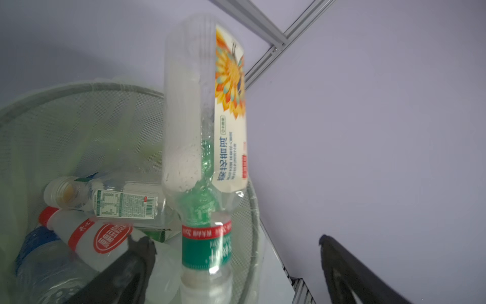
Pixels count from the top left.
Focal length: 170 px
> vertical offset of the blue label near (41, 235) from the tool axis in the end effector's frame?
down: 11.2 centimetres
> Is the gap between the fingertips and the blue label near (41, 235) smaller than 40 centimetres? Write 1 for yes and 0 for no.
1
